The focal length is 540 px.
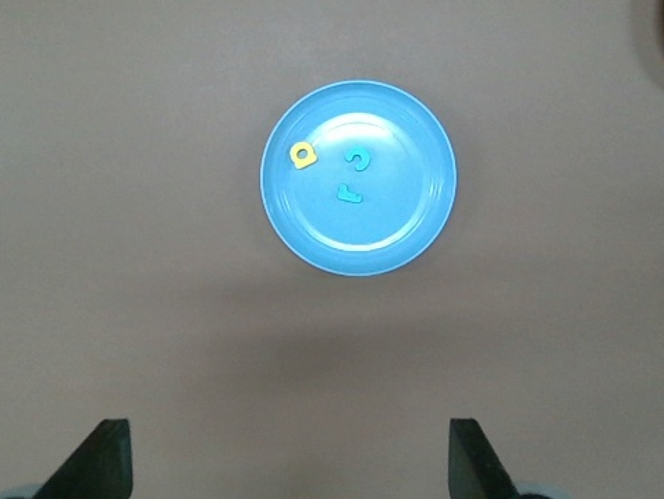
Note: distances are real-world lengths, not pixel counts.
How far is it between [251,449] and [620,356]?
1.386ft

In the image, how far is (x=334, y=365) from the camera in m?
0.60

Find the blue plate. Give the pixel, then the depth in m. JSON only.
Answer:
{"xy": [398, 213], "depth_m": 0.564}

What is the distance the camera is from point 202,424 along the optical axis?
0.61 m

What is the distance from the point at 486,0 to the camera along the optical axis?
53.3cm

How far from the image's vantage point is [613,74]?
0.55 meters

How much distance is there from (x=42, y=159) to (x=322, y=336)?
35.4 centimetres

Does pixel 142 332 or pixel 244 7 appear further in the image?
pixel 142 332

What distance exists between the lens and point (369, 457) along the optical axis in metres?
0.62

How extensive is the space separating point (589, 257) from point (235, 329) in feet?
1.28

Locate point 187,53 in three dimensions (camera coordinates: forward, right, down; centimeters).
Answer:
(54.4, -14.9, -20.2)

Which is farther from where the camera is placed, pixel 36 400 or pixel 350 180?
pixel 36 400

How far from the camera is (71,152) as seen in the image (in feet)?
1.84

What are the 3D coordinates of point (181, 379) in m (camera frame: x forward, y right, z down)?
(0.605, -0.168, 0.145)

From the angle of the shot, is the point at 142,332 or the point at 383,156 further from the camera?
the point at 142,332

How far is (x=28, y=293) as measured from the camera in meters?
0.59

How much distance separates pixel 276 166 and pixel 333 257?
11.1 cm

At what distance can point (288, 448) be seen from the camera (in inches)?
24.30
